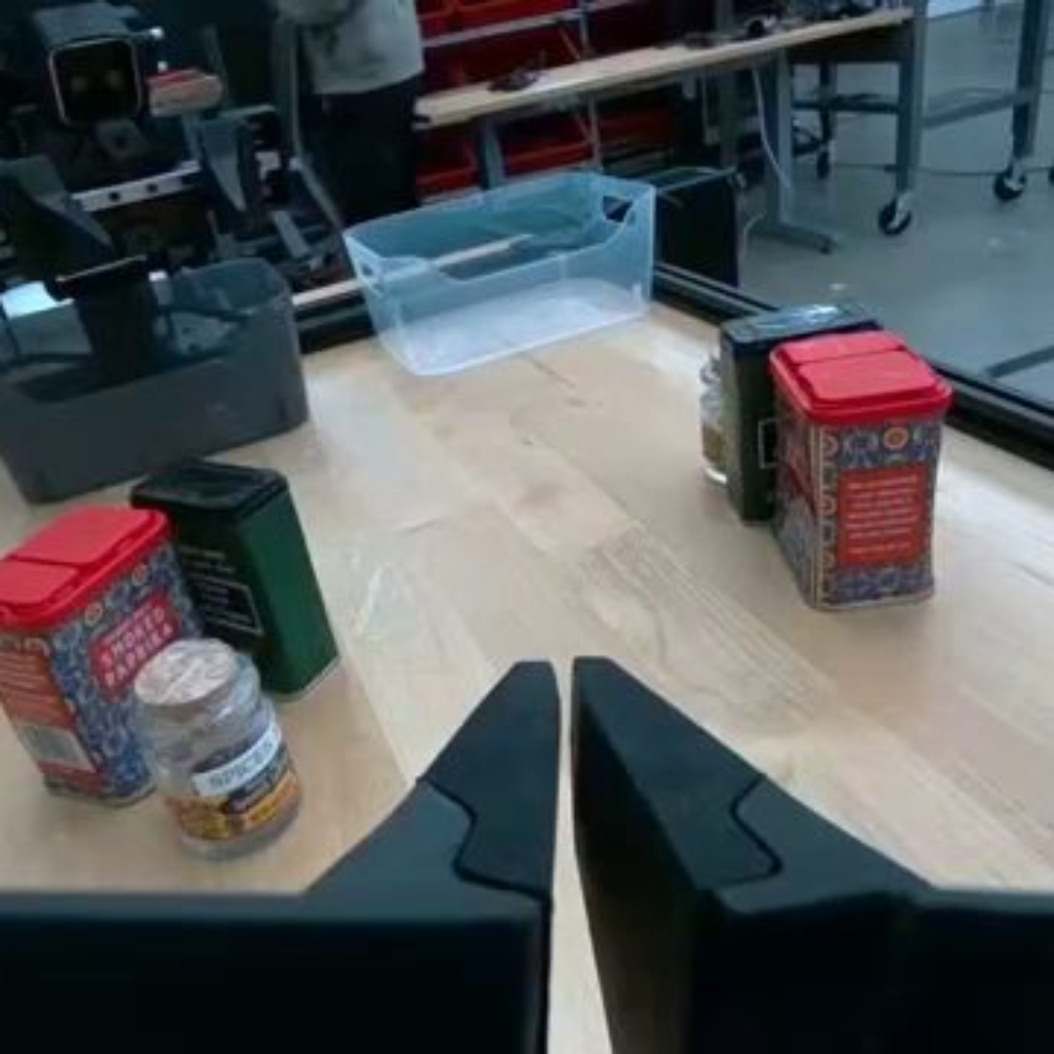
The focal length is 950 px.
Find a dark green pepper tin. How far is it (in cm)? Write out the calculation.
Location: (223, 502)
Edges: (191, 460), (317, 678)
Apparent span = √((317 − 191)² + (678 − 460)²) = 252 px
True span ≈ 9.3 cm
Distance from the camera = focal length × true span ÷ apparent span = 950 × 9.3 ÷ 252 = 35.1 cm
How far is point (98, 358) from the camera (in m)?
0.532
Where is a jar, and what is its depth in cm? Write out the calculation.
Location: (206, 712)
Edges: (179, 643), (251, 851)
Apparent span = √((251 − 179)² + (851 − 643)²) = 220 px
True span ≈ 6.8 cm
Distance from the camera = focal length × true span ÷ apparent span = 950 × 6.8 ÷ 220 = 29.4 cm
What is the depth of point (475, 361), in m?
0.636
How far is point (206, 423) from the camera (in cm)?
55.4
